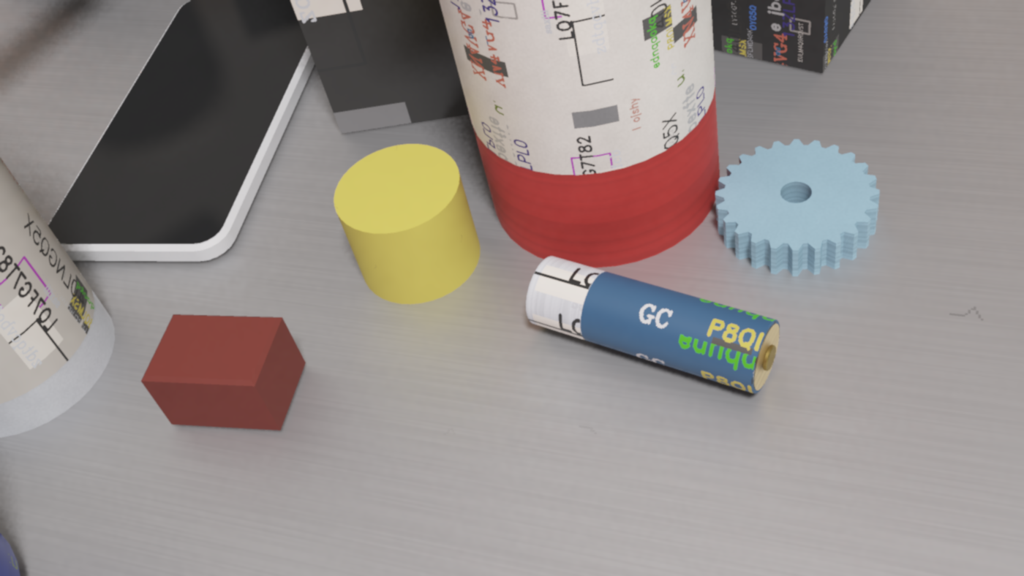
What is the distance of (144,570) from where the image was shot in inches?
11.95

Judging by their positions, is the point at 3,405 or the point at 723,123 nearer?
the point at 3,405

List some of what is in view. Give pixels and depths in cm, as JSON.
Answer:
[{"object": "battery", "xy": [654, 323], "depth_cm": 30.5}, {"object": "phone", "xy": [189, 137], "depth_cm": 41.8}]

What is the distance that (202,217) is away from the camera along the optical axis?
0.385 m

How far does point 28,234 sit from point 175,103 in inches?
5.00

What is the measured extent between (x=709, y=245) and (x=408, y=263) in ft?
0.308

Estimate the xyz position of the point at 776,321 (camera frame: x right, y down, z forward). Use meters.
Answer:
(0.072, 0.009, 0.300)

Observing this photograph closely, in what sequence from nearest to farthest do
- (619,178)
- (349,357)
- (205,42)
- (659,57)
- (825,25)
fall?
1. (659,57)
2. (619,178)
3. (349,357)
4. (825,25)
5. (205,42)

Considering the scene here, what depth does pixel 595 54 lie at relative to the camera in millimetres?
287

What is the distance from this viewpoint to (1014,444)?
0.282 meters

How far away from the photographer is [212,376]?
31.3 centimetres

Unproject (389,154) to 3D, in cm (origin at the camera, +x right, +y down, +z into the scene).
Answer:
(-3.9, -4.2, 35.2)

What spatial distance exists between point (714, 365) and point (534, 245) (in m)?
0.080

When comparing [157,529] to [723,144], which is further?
[723,144]

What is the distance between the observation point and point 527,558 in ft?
0.936

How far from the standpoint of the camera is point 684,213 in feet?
1.122

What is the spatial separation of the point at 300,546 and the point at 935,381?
0.581 ft

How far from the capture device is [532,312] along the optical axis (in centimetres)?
32.4
